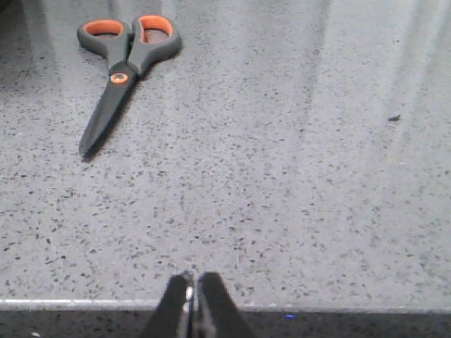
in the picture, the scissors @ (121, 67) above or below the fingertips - above
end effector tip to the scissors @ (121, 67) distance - 9 in
